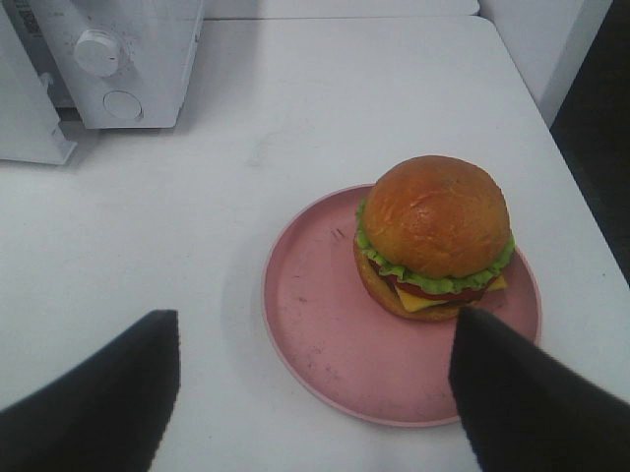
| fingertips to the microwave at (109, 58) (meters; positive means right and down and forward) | (-0.17, -0.05, 0.36) |
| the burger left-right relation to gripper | right |
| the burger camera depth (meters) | 0.33 |
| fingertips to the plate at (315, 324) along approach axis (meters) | 0.22 |
